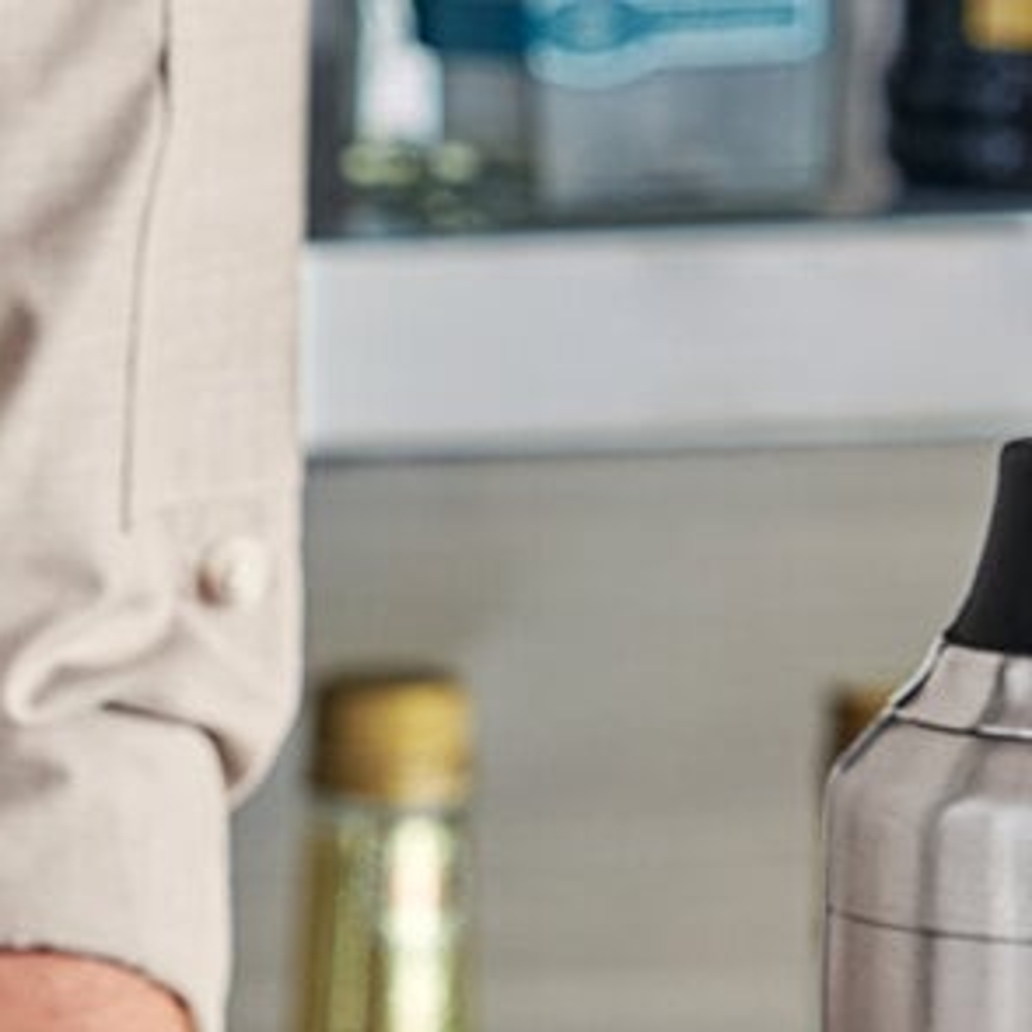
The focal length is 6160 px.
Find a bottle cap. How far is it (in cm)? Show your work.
Position in the image: (393, 736)
Edge pixels: (316, 729), (470, 743)
Apparent span = √((470 − 316)² + (743 − 729)²) = 155 px
True span ≈ 3.3 cm
Distance from the camera = focal length × true span ÷ apparent span = 6160 × 3.3 ÷ 155 = 131.1 cm
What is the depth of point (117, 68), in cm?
111.0
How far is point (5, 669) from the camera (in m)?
1.11
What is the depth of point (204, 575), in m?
1.14
